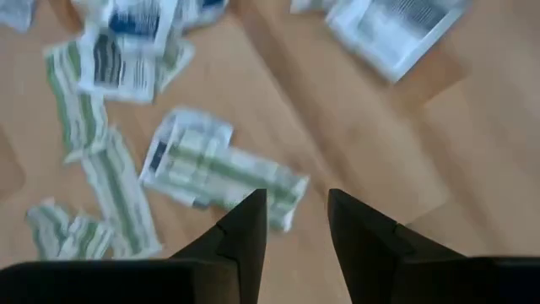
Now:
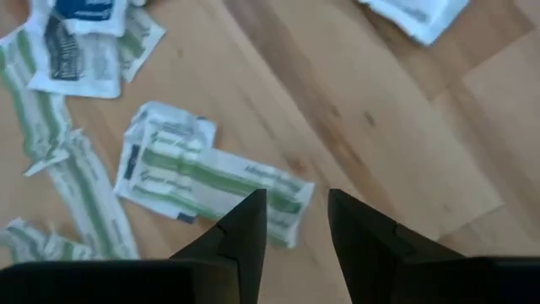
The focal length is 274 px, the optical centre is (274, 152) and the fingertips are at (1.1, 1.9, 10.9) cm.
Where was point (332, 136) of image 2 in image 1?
[324, 143]
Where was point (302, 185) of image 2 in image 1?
[299, 179]
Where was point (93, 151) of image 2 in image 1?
[123, 145]
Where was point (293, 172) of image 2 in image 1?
[292, 169]
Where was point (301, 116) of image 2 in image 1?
[302, 127]
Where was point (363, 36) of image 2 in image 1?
[350, 73]
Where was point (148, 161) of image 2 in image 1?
[172, 156]
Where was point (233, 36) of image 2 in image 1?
[252, 62]
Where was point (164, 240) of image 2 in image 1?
[179, 223]
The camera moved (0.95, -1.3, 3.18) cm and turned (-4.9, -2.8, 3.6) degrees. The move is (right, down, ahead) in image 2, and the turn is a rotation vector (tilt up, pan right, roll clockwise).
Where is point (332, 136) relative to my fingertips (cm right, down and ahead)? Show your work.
In image 1: (324, 143)
Lens distortion: small
Without the rotation = (324, 143) rotated by (4.9, 2.8, -3.6) degrees = (337, 116)
Shift in y = 116 - 136 = -20 px
Pixels from centre = 116 - 152 = -36 px
Depth = (focal length * move down - pixels from centre * move ahead) / shift = (274 * (-1.3) - (-36) * 3.18) / (-20) = (-356.2 - (-114.48)) / (-20) = -241.72 / (-20) = 12.1 cm
Right of the camera = (x - centre x) * depth / focal length = (332 - 274) * 12.1 / 274 = 2.6 cm
Down from the camera = (y - centre y) * depth / focal length = (136 - 152) * 12.1 / 274 = -0.7 cm
From the fingertips = (right, down, depth) - fingertips = (2.6, -0.7, 12.1) - (1.1, 1.9, 10.9) = (1.5, -2.6, 1.2) cm
Is that point where the fingertips would close? no
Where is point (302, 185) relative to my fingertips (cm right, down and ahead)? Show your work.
In image 1: (299, 179)
Lens distortion: small
Without the rotation = (299, 179) rotated by (4.9, 2.8, -3.6) degrees = (313, 154)
Shift in y = 154 - 185 = -31 px
Pixels from centre = 154 - 152 = 2 px
Depth = (focal length * move down - pixels from centre * move ahead) / shift = (274 * (-1.3) - 2 * 3.18) / (-31) = (-356.2 - 6.36) / (-31) = -362.56 / (-31) = 11.7 cm
Right of the camera = (x - centre x) * depth / focal length = (302 - 274) * 11.7 / 274 = 1.2 cm
Down from the camera = (y - centre y) * depth / focal length = (185 - 152) * 11.7 / 274 = 1.4 cm
From the fingertips = (right, down, depth) - fingertips = (1.2, 1.4, 11.7) - (1.1, 1.9, 10.9) = (0.1, -0.5, 0.8) cm
Is that point where the fingertips would close? maybe
